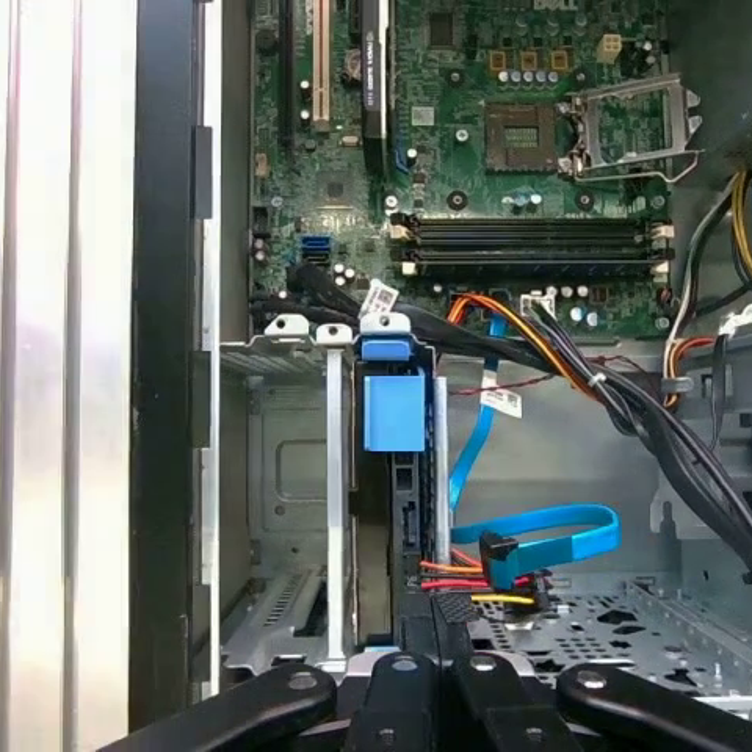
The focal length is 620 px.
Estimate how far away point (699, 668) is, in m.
0.249
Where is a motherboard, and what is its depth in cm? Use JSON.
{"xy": [491, 141], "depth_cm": 36.4}
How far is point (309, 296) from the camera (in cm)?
31.4
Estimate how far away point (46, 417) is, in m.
0.370
